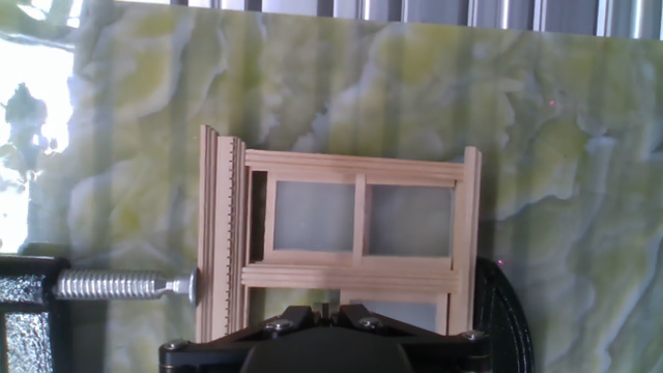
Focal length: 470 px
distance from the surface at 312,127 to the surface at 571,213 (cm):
16.0
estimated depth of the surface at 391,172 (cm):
24.9
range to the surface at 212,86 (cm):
25.7
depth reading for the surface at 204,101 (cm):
25.7
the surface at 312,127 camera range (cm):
26.2
